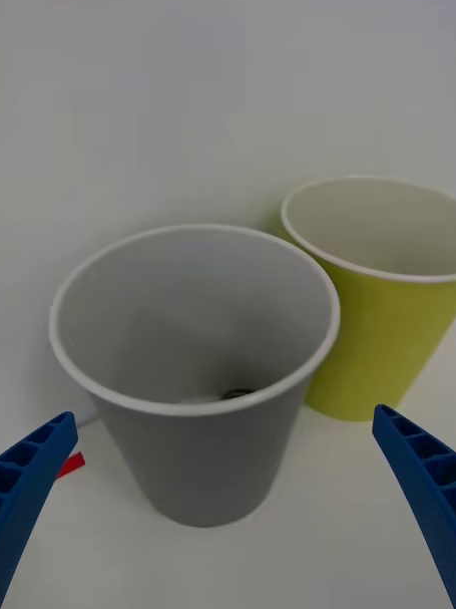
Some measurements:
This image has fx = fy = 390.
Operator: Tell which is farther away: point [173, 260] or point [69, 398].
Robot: point [69, 398]
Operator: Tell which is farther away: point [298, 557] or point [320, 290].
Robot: point [298, 557]
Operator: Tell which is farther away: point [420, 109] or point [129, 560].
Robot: point [420, 109]
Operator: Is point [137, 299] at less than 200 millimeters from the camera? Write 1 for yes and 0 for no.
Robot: 0
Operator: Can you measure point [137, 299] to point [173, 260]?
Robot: 49 millimeters
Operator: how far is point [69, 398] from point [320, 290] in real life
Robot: 306 millimeters
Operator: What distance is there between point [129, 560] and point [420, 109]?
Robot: 592 millimeters
